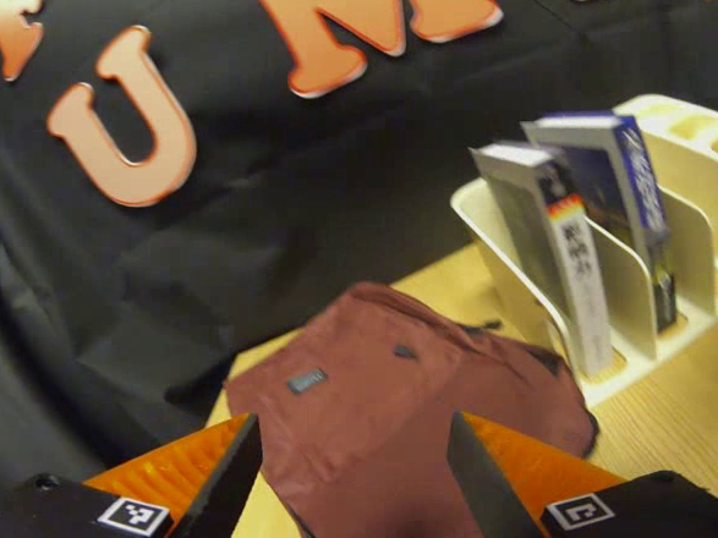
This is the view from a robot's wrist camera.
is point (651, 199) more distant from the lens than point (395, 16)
no
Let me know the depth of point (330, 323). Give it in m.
0.539
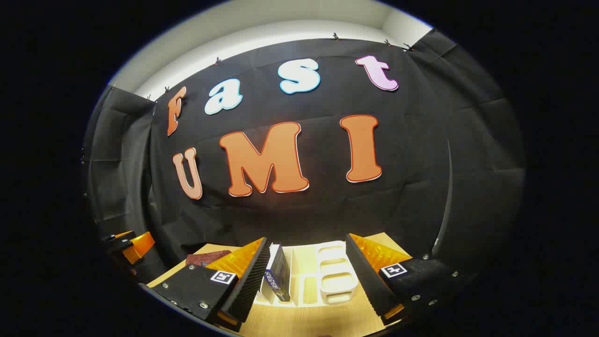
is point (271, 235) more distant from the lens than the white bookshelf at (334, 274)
yes
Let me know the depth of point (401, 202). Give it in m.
0.636
